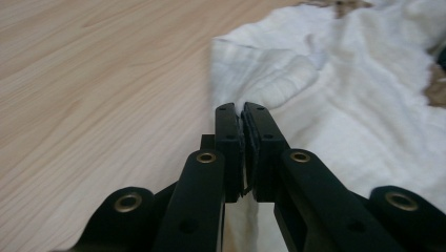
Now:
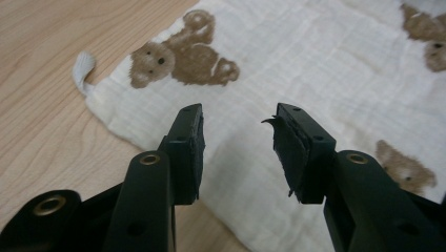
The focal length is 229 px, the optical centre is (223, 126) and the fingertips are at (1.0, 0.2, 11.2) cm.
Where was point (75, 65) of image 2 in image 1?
[121, 114]
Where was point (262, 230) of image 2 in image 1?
out of view
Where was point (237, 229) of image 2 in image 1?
out of view
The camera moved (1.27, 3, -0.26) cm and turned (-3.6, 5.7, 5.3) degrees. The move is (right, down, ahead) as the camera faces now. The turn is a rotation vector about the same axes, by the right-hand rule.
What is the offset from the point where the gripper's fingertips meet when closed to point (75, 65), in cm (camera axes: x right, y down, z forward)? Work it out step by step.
Match in image 1: (121, 114)
Lens distortion: small
Without the rotation = (121, 114) rotated by (3.6, -5.7, -5.3) degrees = (90, 110)
Parallax in y = 110 - 65 = 45 px
Pixels from centre = 110 - 126 = -16 px
Depth = (focal length * move down - pixels from centre * move ahead) / parallax = (229 * 3 - (-16) * (-0.26)) / 45 = (687 - 4.16) / 45 = 682.84 / 45 = 15.2 cm
Right of the camera = (x - centre x) * depth / focal length = (75 - 223) * 15.2 / 229 = -9.8 cm
Down from the camera = (y - centre y) * depth / focal length = (65 - 126) * 15.2 / 229 = -4.0 cm
Offset = (right, down, depth) - fingertips = (-9.8, -4.0, 15.2) - (1.0, 0.2, 11.2) = (-10.8, -4.2, 4.0) cm
Between the fingers? no
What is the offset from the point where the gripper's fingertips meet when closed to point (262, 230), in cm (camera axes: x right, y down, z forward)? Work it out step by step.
Match in image 1: out of view, so can't triangulate
Depth ≈ 12.4 cm
Right of the camera = (x - centre x) * depth / focal length = (262 - 223) * 12.4 / 229 = 2.1 cm
Down from the camera = (y - centre y) * depth / focal length = (230 - 126) * 12.4 / 229 = 5.6 cm
Offset = (right, down, depth) - fingertips = (2.1, 5.6, 12.4) - (1.0, 0.2, 11.2) = (1.1, 5.4, 1.2) cm
Between the fingers? no
